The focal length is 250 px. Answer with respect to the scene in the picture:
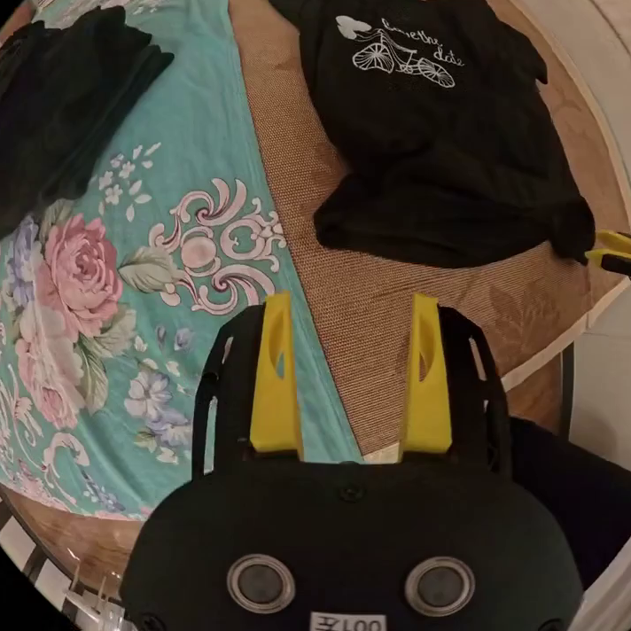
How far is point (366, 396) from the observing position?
22.0cm

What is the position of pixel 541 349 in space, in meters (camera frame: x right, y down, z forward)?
(0.310, 0.055, 0.251)

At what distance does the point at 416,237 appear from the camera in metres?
0.206

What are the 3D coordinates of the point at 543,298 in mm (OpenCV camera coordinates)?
(307, -18, 244)

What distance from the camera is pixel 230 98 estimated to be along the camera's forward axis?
185 mm

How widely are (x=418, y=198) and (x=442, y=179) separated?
36 mm

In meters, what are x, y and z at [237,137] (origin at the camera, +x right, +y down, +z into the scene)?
(-0.078, -0.159, 0.190)

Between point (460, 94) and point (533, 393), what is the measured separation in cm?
129.9

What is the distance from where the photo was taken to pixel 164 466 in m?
0.201

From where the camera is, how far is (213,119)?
185mm

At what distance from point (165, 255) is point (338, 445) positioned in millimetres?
228

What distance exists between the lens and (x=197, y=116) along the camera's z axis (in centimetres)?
18.3

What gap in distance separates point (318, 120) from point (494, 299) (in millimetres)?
271

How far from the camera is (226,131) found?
18.8 cm

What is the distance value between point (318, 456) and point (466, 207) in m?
0.288

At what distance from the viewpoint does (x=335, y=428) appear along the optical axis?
0.218 meters

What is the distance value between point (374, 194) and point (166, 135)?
21.4 cm

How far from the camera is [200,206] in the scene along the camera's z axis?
0.190 metres
